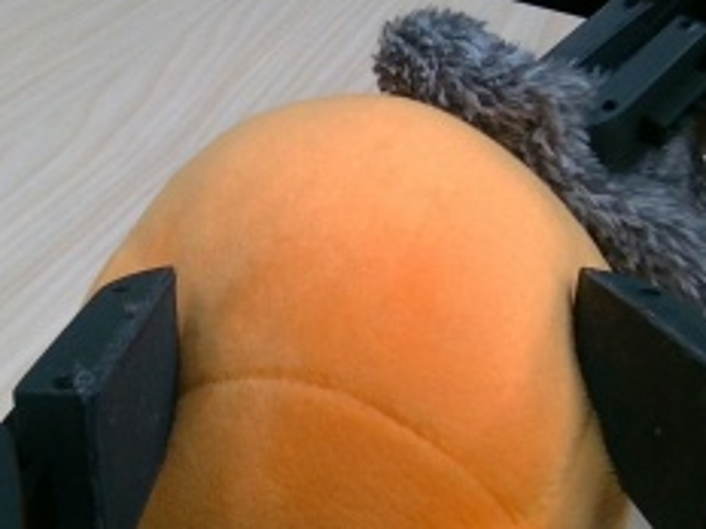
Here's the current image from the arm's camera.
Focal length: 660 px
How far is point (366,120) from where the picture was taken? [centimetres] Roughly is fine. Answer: approximately 10 centimetres
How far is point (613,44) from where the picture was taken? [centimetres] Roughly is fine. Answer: approximately 15 centimetres
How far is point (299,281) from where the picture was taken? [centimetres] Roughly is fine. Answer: approximately 9 centimetres
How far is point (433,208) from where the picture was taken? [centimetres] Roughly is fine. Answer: approximately 9 centimetres
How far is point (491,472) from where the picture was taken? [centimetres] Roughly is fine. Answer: approximately 8 centimetres
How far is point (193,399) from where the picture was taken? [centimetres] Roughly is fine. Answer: approximately 9 centimetres
